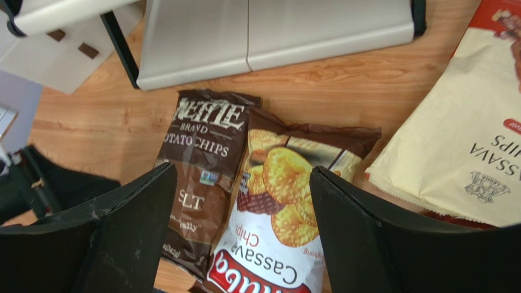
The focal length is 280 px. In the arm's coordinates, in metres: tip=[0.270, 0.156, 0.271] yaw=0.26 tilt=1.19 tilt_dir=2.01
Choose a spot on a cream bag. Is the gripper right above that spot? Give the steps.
Cream bag: at (461, 131)
Spot straight below the gripper: (319, 196)
Error right in the image ≈ 0.152 m
Error up in the image ≈ 0.053 m
Image right, in the arm's axes = (cos(yaw), sin(yaw)) = (cos(0.26), sin(0.26)) = (0.966, 0.257)
Image up, in the arm's axes = (-sin(yaw), cos(yaw)) = (-0.257, 0.966)
Move = error right * image right + error up * image up = 0.152 * (0.966, 0.257) + 0.053 * (-0.257, 0.966) = (0.133, 0.090) m
New position = tip + move = (0.270, 0.156) + (0.133, 0.090) = (0.403, 0.246) m
Length of the move = sqrt(0.133^2 + 0.090^2) = 0.161 m
Lined up (within 0.02 m)? 0.161 >= 0.02, so no
